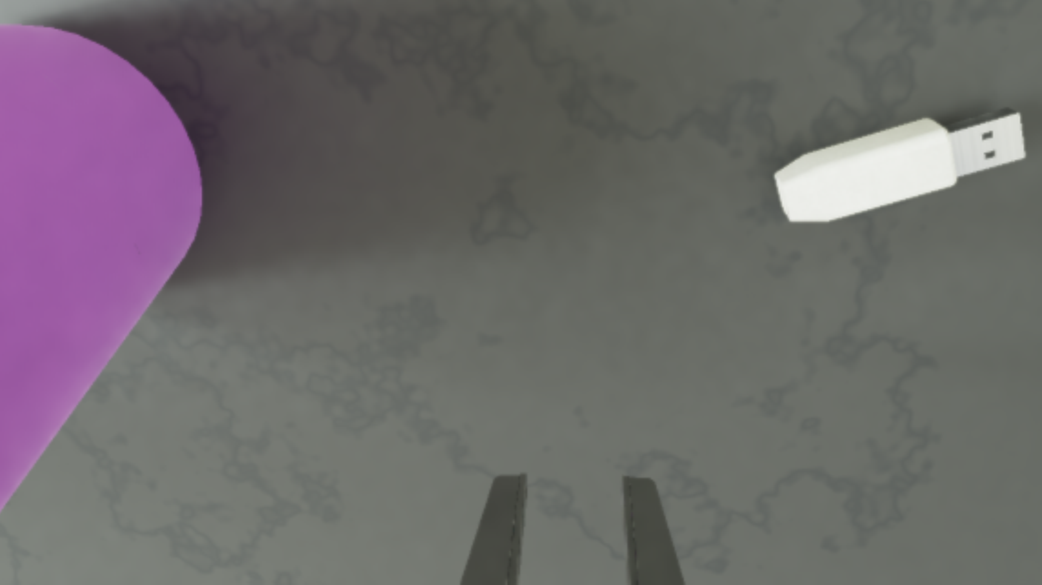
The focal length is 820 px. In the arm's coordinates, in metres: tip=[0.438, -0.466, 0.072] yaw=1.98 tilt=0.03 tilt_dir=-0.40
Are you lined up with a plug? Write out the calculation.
Plug: pixel (897, 164)
Where the gripper would land: (583, 314)
Offset right in the image ~ 0.054 m
Offset up in the image ~ 0.036 m
Image right, in the arm's axes = (cos(yaw), sin(yaw)) = (cos(1.98), sin(1.98)) = (-0.398, 0.917)
Image up, in the arm's axes = (-sin(yaw), cos(yaw)) = (-0.917, -0.398)
Move = offset right * image right + offset up * image up = 0.054 * (-0.398, 0.917) + 0.036 * (-0.917, -0.398) = (-0.055, 0.035) m
New position = tip + move = (0.438, -0.466) + (-0.055, 0.035) = (0.383, -0.431) m
Distance to move = sqrt((-0.055)**2 + 0.035**2) = 0.065 m
Lined up (within 0.02 m)? 0.065 >= 0.02, so no
